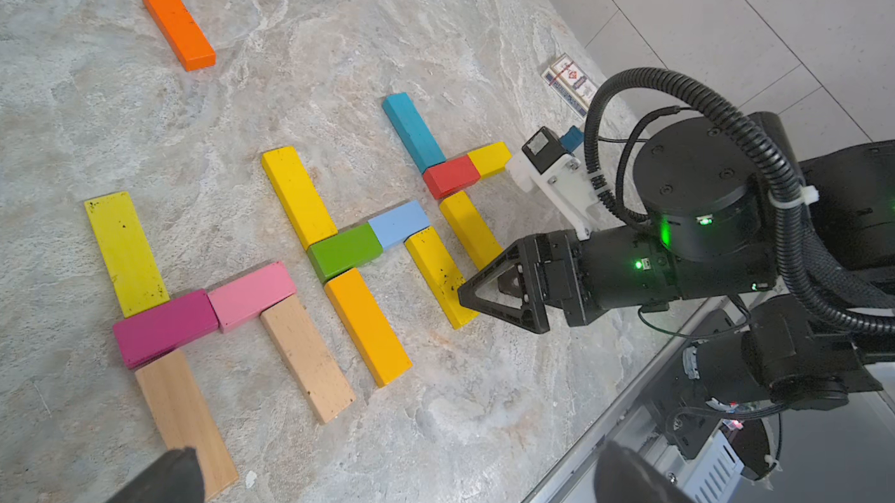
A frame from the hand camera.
<question>Looking at this frame, how far are the fingertips from the plain-wood bars? Tell me briefly.</question>
<answer>From the end effector fingertips to the plain-wood bars it is 0.23 m.</answer>
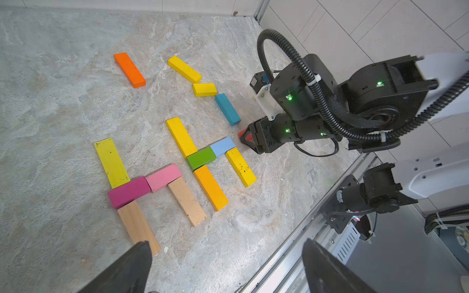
<question>Looking at this frame, how far are the fingertips from the olive block at (111, 162)? Tell me briefly.</question>
<answer>From the end effector fingertips to the olive block at (111, 162) it is 0.28 m.</answer>
